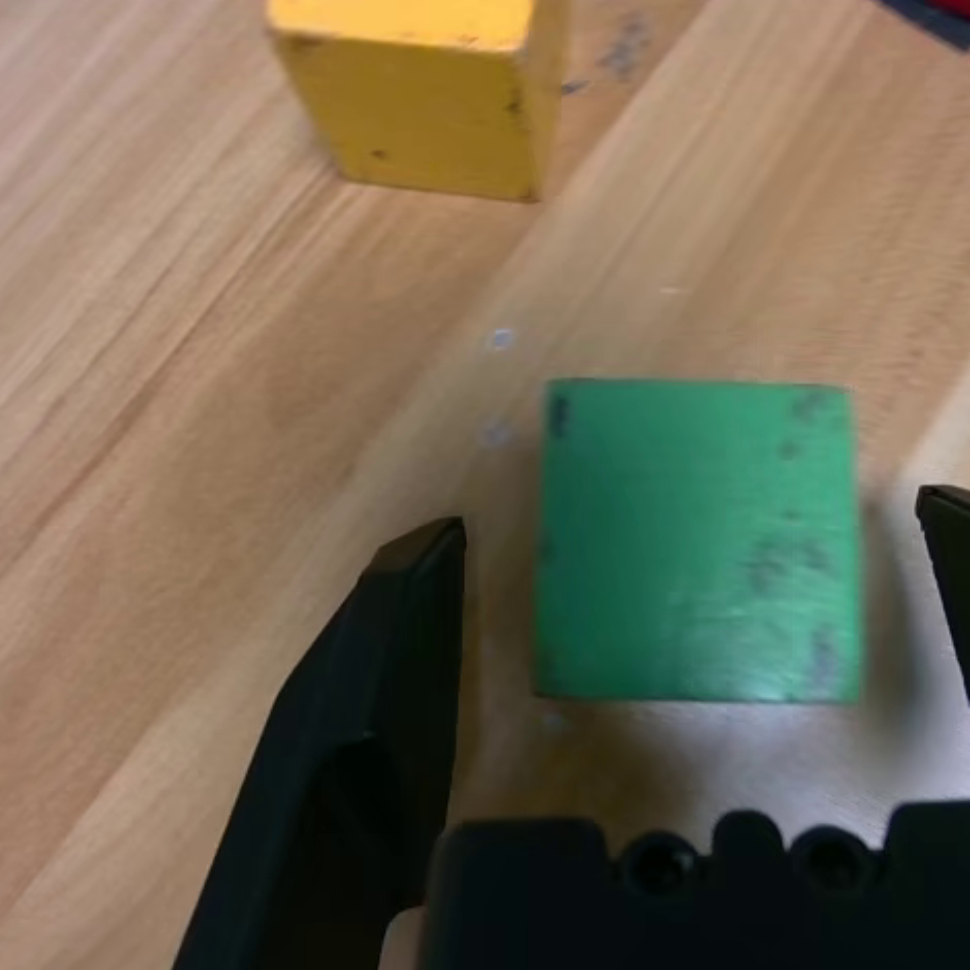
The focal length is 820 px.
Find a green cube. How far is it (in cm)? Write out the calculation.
Position in the image: (700, 539)
Edge pixels: (540, 538), (860, 543)
Size in the image = sqrt((860 - 540)^2 + (543 - 538)^2) = 320 px
True size ≈ 4.2 cm
Depth = focal length * true size / size in the image = 820 * 4.2 / 320 = 10.8 cm
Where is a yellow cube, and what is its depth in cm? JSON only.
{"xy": [426, 83], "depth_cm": 12.4}
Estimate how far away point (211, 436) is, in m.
0.144
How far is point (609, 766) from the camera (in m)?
0.134
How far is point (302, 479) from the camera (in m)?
0.143
